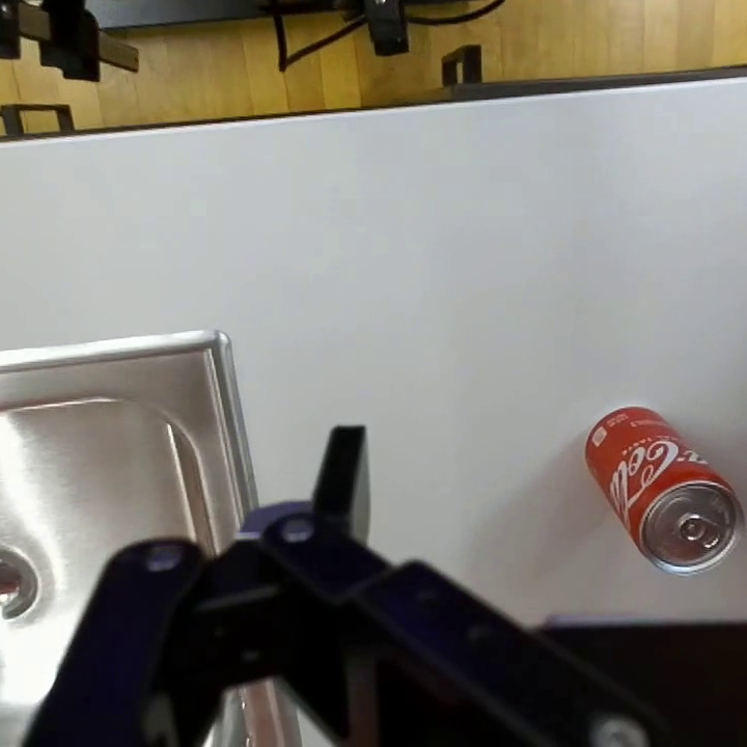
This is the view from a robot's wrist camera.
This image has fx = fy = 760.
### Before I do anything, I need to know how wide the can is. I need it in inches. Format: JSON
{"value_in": 2.2}

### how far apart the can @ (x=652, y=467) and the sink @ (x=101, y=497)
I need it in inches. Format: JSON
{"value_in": 12.9}

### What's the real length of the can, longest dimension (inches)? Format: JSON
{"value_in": 4.3}

